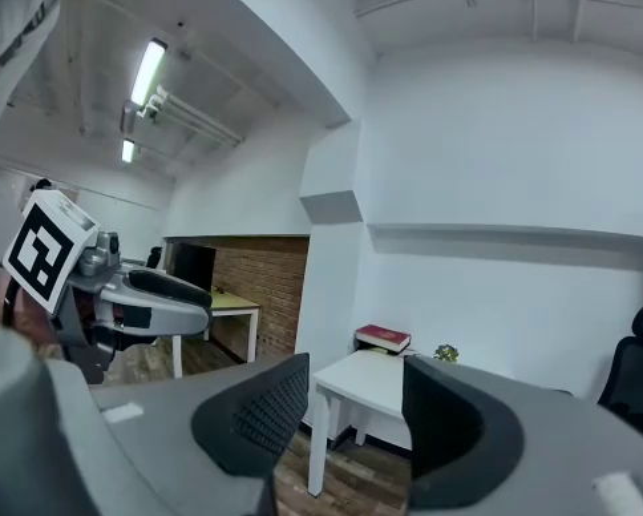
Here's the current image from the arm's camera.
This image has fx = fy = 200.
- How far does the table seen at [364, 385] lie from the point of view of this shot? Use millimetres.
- 622 mm
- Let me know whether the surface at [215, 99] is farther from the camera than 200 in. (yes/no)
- No
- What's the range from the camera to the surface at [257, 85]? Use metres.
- 1.884 m
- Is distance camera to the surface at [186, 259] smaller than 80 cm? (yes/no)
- No
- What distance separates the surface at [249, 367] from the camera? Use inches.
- 3.1 in
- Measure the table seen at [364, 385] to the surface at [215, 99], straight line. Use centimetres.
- 336.3 cm
